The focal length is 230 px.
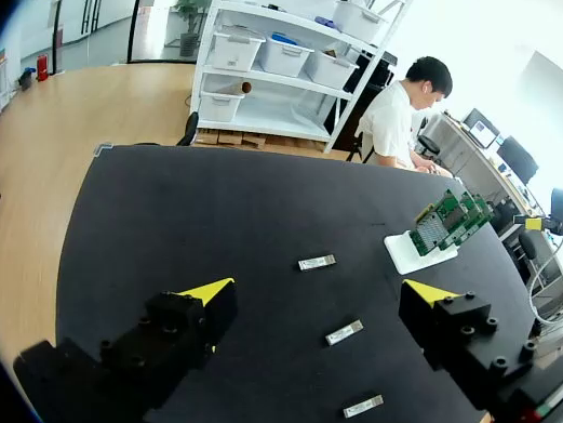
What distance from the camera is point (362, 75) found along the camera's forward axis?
1431mm

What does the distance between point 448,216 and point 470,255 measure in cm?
30.4

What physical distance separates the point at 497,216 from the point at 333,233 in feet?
8.065

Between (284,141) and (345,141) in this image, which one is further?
(345,141)

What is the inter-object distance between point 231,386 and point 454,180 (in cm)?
98.7

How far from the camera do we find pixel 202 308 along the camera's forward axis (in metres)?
0.081

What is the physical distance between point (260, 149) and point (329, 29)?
969mm

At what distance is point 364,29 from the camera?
1.042m

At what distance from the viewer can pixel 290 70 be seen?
49.13 inches

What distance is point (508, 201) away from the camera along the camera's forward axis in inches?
58.85

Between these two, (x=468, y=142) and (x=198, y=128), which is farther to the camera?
(x=468, y=142)

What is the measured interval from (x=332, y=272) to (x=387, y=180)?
335mm

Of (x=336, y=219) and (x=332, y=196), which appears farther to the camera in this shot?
(x=332, y=196)

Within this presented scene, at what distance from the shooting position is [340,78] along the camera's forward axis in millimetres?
1347

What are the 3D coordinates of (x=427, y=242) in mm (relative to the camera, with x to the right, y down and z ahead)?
(247, 58, 330)

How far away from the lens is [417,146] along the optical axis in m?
2.455

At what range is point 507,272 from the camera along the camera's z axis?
1.476 feet

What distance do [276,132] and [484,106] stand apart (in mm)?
3049

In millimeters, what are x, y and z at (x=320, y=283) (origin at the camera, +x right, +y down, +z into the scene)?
(52, 102, 303)

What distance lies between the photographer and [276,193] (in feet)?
1.275

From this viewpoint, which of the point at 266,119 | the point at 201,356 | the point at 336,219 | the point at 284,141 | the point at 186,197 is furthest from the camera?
the point at 284,141

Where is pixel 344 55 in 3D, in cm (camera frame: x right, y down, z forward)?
(48.9, -133.5, 156.3)

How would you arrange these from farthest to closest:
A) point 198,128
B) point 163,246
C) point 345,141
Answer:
point 345,141 > point 198,128 > point 163,246
